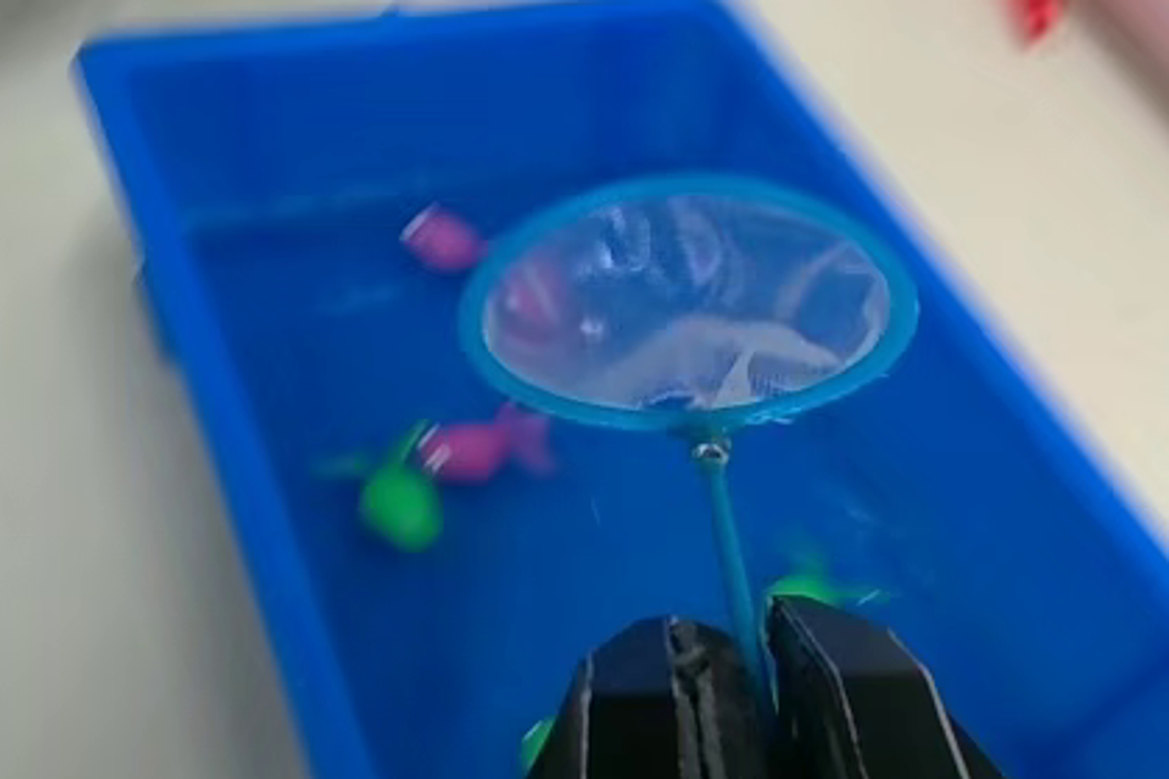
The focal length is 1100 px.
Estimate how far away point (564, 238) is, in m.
0.20
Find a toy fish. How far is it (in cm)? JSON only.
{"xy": [397, 503], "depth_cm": 28.0}
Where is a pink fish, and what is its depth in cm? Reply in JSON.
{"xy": [464, 453], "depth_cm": 29.3}
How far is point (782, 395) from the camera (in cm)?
17.5
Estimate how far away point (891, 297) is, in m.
0.19
